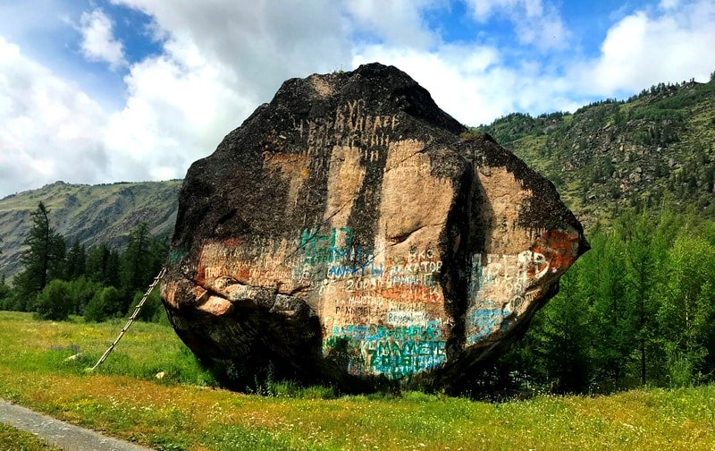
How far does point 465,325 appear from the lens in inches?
643

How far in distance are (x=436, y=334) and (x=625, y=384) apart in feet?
54.8

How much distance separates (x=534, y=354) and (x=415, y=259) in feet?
39.1

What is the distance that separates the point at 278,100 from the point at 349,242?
6.70 m

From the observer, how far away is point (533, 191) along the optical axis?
16.9 m

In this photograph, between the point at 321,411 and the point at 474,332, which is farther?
the point at 474,332

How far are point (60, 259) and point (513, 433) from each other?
8282 centimetres

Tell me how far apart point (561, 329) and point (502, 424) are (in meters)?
13.4

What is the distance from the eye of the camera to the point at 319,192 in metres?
18.3

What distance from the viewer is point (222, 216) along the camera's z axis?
18547 millimetres

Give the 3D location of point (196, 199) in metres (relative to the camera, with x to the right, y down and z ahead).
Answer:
(-6.28, -1.03, 19.45)

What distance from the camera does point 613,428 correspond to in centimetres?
1199

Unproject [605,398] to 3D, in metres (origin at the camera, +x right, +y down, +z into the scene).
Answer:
(8.05, 5.61, 16.23)

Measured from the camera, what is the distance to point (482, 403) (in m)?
15.4

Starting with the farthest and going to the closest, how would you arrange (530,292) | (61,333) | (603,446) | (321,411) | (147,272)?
1. (147,272)
2. (61,333)
3. (530,292)
4. (321,411)
5. (603,446)

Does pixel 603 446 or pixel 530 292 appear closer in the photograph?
pixel 603 446

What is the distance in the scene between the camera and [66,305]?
5359cm

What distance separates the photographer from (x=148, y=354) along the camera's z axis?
24.4 m

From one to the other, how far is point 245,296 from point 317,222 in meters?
3.61

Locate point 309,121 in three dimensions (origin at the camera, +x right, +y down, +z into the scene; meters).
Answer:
(-1.84, -4.01, 19.25)

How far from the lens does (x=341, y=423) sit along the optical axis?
38.9 feet

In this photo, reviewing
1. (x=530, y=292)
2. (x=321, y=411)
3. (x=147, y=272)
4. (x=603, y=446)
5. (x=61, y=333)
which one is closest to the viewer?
(x=603, y=446)

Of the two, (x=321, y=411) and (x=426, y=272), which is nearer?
(x=321, y=411)
